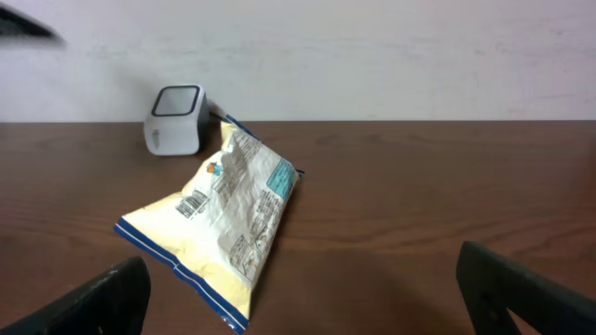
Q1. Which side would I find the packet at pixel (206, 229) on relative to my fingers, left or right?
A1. left

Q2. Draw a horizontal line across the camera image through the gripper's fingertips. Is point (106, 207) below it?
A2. no

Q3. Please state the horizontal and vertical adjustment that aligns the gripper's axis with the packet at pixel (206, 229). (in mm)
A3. left 78 millimetres and down 88 millimetres

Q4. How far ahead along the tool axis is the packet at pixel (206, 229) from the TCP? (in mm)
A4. 144 millimetres

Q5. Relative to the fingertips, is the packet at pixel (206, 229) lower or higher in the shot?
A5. higher

